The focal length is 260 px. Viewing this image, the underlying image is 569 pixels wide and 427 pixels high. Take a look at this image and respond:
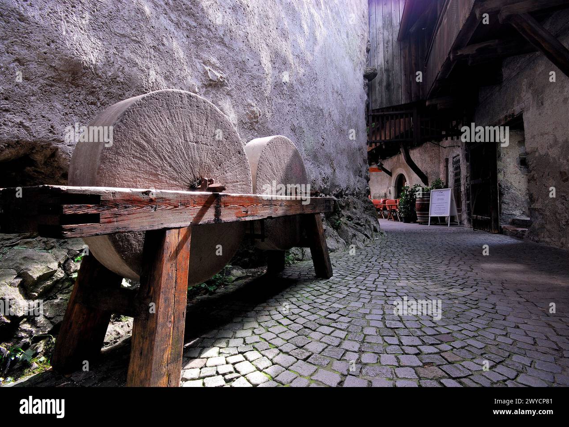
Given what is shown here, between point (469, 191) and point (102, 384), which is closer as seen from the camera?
point (102, 384)

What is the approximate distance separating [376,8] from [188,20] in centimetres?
1003

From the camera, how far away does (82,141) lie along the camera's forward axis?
4.59 feet

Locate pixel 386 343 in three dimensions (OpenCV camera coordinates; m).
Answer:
(0.65, 0.82, 1.68)

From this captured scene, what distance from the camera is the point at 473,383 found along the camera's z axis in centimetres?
128

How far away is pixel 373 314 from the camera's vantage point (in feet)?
6.94

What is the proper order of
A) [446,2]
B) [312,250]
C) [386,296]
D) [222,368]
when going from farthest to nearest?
[446,2] → [312,250] → [386,296] → [222,368]

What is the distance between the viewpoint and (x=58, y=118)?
73.2 inches

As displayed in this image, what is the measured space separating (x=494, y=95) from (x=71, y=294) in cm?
887

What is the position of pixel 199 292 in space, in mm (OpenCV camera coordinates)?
(-877, 812, 2732)

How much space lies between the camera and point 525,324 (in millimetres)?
1872

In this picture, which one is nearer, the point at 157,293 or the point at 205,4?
the point at 157,293

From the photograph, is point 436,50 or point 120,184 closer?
point 120,184

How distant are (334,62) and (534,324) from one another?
6.09 m

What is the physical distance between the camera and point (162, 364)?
3.83 feet

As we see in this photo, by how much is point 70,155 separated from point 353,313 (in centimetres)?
244

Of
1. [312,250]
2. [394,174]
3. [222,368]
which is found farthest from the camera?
[394,174]

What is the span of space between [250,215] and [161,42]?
1981 mm

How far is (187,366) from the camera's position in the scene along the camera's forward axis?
1478 mm

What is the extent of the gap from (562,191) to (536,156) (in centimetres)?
88

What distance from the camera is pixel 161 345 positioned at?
3.85ft

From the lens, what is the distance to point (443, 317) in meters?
2.04

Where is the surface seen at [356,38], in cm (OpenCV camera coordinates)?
(204, -498, 751)
